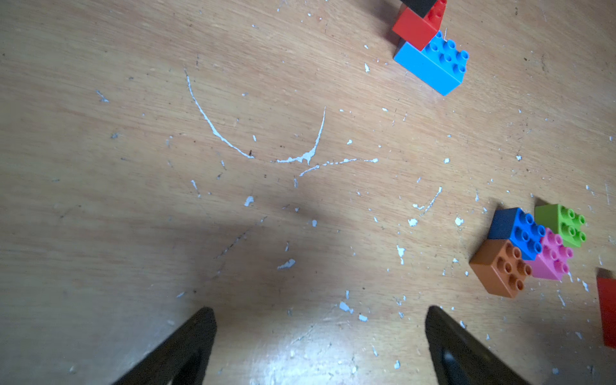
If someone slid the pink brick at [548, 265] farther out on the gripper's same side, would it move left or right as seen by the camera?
right
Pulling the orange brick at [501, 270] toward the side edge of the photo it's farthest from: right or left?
left
